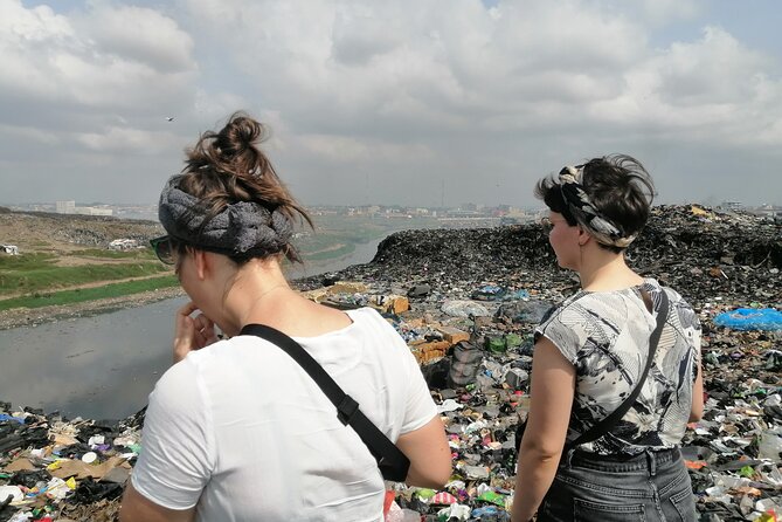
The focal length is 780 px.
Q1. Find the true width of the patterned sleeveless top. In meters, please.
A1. 0.37

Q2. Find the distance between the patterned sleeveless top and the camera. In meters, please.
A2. 1.66

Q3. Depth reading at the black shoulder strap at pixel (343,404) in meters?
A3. 1.27

